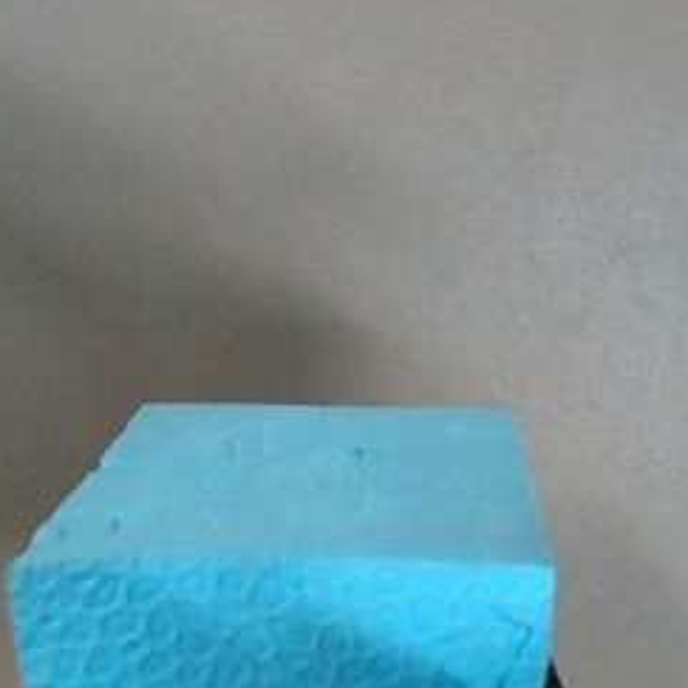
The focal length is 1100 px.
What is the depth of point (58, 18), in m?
0.239
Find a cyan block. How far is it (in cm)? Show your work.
Position in the image: (284, 610)
Endpoints: (21, 662), (547, 662)
Size in pixels = 547 − 21 = 526 px
Physical size ≈ 5.4 cm
Distance = focal length × physical size / size in pixels = 1100 × 5.4 / 526 = 11.3 cm
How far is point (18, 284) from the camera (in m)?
0.240
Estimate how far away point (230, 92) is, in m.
0.239
